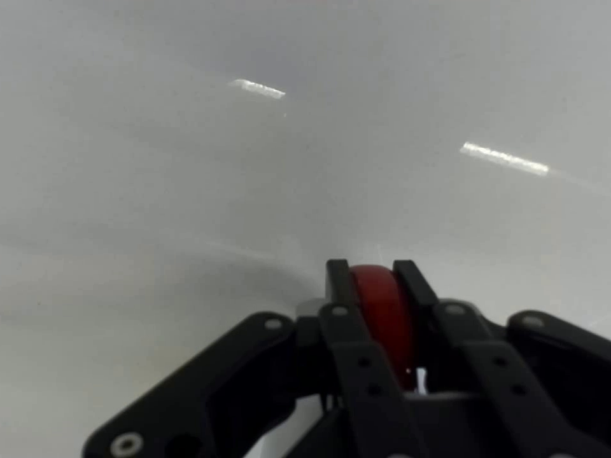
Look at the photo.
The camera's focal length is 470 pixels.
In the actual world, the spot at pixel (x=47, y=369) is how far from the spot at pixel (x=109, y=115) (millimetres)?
That's roughly 140 millimetres.

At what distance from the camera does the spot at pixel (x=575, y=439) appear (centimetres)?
Depth: 7.5 centimetres.

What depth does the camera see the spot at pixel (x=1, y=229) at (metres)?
Its depth is about 0.209 metres.

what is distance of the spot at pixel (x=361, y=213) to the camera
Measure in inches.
It's 8.4 inches away.

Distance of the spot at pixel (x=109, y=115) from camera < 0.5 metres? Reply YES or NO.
YES

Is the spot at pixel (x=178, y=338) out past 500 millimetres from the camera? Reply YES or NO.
NO

